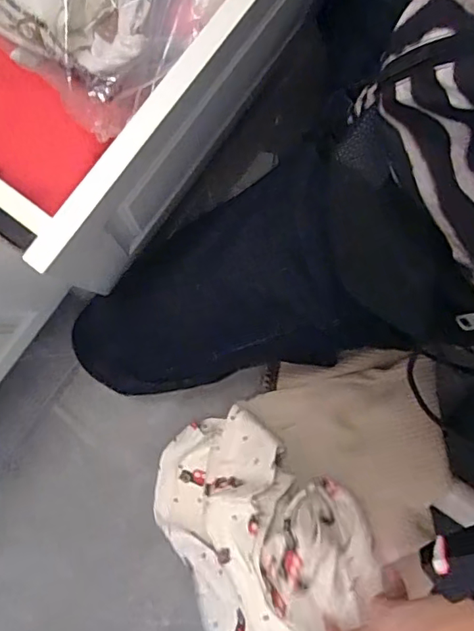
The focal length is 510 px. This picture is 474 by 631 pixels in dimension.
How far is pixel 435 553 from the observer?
1.440ft

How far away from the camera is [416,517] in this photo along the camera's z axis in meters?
0.67

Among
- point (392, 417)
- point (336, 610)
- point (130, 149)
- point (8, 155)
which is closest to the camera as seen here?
point (130, 149)

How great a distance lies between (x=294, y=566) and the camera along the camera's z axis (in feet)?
2.04

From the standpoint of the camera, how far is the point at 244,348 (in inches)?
21.88

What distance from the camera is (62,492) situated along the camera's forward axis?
744 mm

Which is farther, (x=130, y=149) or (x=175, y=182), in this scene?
(x=175, y=182)

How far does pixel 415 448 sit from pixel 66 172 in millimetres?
526

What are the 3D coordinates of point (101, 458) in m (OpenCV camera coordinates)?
(-0.193, 0.189, 0.745)

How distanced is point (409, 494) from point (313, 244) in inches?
13.54

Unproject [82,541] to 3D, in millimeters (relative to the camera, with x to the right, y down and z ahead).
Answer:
(-215, 294, 749)

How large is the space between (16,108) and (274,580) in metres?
0.56

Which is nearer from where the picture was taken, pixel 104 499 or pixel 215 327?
pixel 215 327

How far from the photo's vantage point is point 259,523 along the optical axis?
2.101 ft

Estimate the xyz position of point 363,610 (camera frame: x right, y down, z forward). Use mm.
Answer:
(125, 295, 630)

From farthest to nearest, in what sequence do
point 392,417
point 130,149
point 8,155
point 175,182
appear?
1. point 392,417
2. point 175,182
3. point 8,155
4. point 130,149

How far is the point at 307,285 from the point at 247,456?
0.27 metres

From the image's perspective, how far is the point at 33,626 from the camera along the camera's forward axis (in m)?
0.74

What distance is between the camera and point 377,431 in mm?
700

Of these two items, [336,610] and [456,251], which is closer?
[456,251]

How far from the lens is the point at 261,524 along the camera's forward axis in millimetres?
641

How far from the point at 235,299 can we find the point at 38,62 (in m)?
0.30

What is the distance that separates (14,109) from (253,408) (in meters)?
0.47
